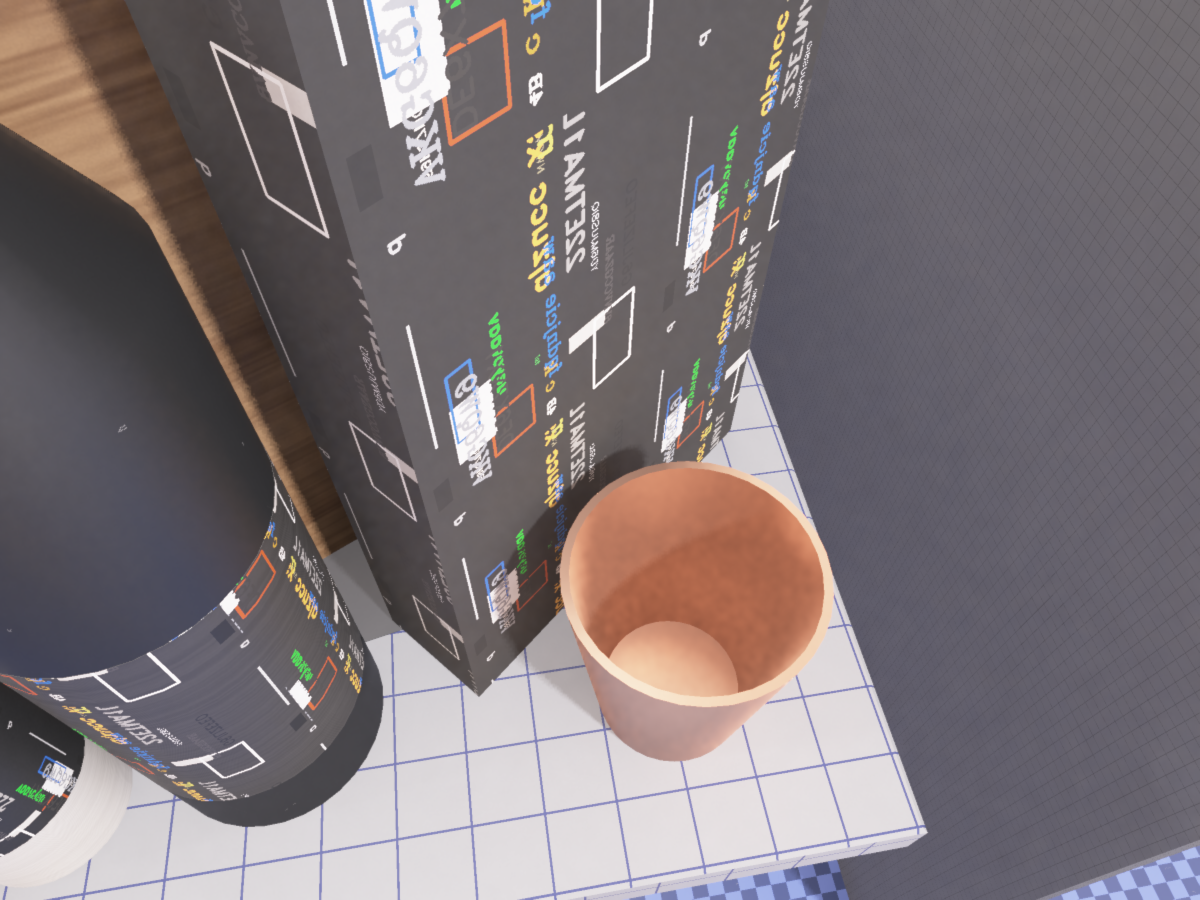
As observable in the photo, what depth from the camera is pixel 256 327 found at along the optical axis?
28.4 centimetres

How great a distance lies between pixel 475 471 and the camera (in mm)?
247

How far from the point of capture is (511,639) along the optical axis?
0.350 meters

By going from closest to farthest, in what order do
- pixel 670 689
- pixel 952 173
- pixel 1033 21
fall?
pixel 670 689
pixel 1033 21
pixel 952 173

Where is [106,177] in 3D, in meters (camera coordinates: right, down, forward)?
(-0.129, -0.071, 0.222)

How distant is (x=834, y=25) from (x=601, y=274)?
62.4 cm

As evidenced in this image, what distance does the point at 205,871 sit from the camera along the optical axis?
1.042 ft

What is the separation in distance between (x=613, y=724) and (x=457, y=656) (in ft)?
0.219

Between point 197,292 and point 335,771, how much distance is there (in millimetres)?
183

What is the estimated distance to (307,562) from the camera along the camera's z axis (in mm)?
258

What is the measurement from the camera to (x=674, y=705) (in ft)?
0.836

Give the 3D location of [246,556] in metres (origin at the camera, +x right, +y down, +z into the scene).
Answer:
(-0.090, 0.027, 0.216)

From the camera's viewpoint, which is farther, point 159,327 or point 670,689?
point 670,689

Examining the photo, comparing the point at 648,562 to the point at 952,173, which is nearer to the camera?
the point at 648,562

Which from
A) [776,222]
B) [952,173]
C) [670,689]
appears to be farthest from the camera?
[952,173]

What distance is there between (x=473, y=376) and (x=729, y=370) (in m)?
0.191

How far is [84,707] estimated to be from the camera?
0.712 feet

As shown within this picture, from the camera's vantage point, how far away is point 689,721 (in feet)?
0.892

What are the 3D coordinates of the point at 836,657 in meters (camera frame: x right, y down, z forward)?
(0.104, 0.091, 0.371)

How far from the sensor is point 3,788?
0.866 ft

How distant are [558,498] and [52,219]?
187mm

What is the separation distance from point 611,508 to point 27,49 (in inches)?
8.13
